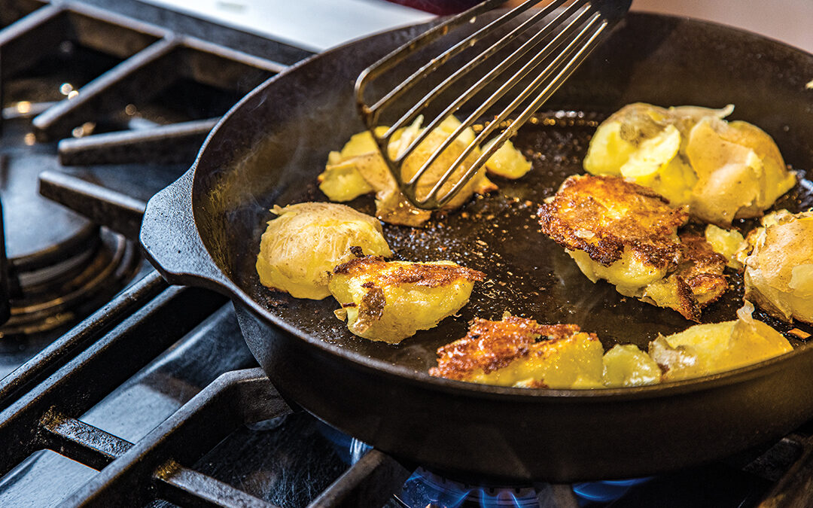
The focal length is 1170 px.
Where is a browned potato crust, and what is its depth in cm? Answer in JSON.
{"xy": [633, 242], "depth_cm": 51.5}
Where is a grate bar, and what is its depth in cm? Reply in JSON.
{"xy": [138, 145], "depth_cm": 60.5}
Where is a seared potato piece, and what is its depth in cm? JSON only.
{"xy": [692, 159], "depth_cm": 57.2}
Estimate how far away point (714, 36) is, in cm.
62.5
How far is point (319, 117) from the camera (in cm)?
59.8
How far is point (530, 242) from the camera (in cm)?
54.9
